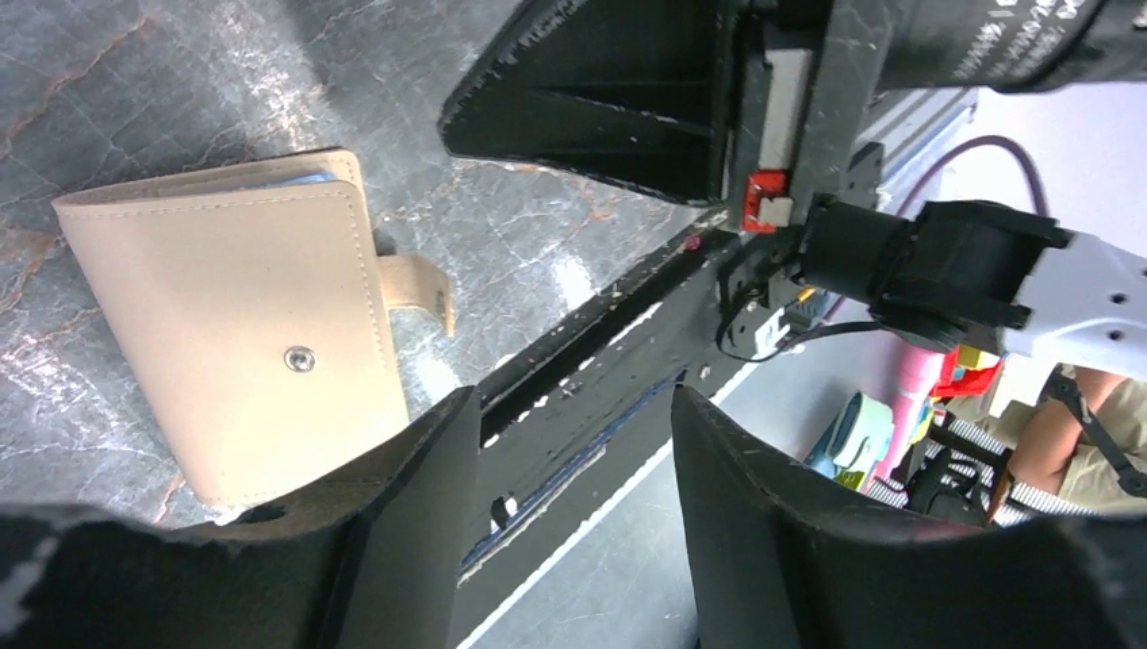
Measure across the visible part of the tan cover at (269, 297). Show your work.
True size ≈ 7.7 cm
Edge pixels: (131, 366), (372, 247)
Apparent size = sqrt((372 - 131)^2 + (366 - 247)^2) = 269 px
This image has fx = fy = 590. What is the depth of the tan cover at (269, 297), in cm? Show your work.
Depth = focal length * true size / apparent size = 590 * 7.7 / 269 = 16.9 cm
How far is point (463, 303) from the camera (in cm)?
25.3
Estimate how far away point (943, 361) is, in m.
0.695
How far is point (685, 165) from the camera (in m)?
0.149
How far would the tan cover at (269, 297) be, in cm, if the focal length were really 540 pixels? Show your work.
Depth = focal length * true size / apparent size = 540 * 7.7 / 269 = 15.5 cm
